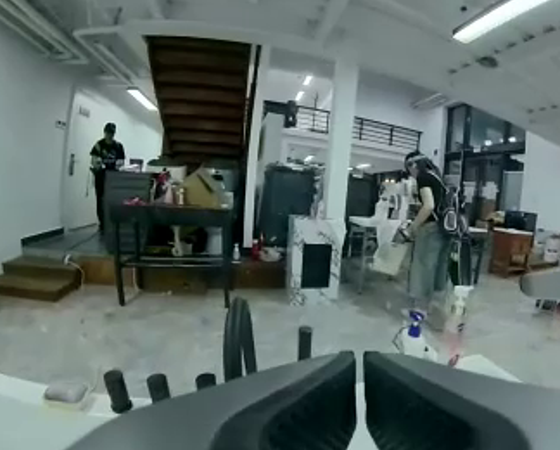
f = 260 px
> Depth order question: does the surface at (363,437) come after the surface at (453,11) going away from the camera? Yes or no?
No
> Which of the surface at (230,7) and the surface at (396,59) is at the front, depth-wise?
The nearer to the camera, of the surface at (230,7) and the surface at (396,59), is the surface at (230,7).
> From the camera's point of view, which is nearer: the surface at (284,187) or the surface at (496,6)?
Depth-wise, of the surface at (284,187) and the surface at (496,6), the nearer is the surface at (496,6).
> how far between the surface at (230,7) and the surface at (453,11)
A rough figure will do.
The straight-line distance between the surface at (230,7) and the surface at (453,11) is 2.1 m.
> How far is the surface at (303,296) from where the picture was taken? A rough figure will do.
The camera's distance to the surface at (303,296) comes out to 2.3 m.
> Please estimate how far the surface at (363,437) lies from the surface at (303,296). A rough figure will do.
The actual distance between the surface at (363,437) and the surface at (303,296) is close to 1.8 m.
